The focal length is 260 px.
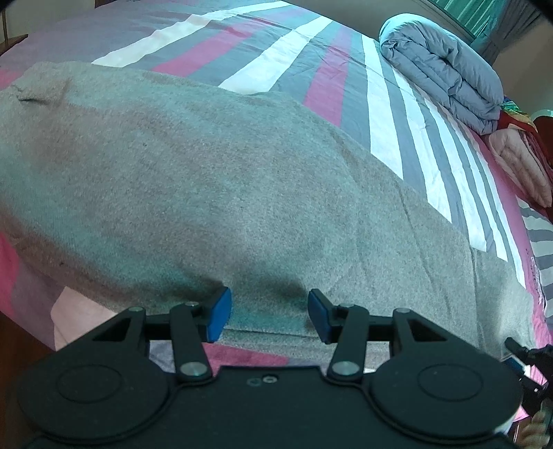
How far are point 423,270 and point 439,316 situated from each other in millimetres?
52

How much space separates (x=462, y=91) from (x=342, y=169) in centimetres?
88.2

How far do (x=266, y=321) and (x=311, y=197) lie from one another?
0.105m

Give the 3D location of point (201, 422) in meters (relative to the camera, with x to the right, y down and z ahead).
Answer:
(-0.014, 0.040, 0.042)

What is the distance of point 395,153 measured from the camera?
331mm

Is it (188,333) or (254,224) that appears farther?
(254,224)

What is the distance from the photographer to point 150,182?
0.162 m

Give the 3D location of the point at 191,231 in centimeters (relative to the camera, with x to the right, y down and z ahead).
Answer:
(-4.9, -0.2, 15.8)

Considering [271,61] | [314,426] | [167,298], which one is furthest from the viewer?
[271,61]

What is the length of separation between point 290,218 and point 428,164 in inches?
13.05

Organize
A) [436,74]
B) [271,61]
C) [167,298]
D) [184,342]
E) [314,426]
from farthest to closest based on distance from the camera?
[436,74] > [271,61] > [167,298] > [184,342] > [314,426]

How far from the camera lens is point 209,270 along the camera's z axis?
0.153 metres

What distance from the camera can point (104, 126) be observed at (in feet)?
0.530

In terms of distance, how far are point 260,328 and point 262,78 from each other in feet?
1.058

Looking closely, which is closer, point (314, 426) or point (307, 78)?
point (314, 426)

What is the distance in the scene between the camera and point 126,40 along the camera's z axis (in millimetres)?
284

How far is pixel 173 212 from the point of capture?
0.521ft

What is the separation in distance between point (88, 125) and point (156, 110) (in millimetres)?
62

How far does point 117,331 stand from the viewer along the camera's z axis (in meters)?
0.080

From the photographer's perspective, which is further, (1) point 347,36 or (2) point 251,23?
(1) point 347,36

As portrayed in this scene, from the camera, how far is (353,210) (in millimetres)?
216

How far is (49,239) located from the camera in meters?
0.117

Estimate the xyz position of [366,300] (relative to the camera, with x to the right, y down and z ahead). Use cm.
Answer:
(7.5, 5.1, 18.1)
